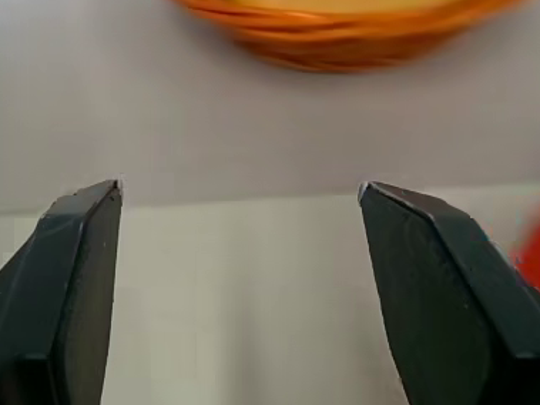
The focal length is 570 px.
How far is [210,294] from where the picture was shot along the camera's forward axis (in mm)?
265

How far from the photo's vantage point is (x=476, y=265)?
0.07m

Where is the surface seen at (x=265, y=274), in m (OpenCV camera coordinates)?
(-0.003, 0.034, 0.272)

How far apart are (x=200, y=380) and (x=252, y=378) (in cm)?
2.2

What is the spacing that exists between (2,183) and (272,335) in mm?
182

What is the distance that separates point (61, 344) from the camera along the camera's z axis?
2.34 inches

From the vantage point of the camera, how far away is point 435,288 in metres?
0.08

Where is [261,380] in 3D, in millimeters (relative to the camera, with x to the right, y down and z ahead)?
(-4, 73, 236)

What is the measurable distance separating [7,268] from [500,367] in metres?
0.06

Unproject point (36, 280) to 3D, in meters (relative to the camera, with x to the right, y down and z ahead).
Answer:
(-0.027, 0.009, 0.064)

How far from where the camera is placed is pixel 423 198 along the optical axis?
0.09m

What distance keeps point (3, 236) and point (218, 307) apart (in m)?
0.12

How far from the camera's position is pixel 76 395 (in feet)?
0.21

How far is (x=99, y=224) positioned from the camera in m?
0.08

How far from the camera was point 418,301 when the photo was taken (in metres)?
0.08

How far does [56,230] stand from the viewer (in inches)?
2.78
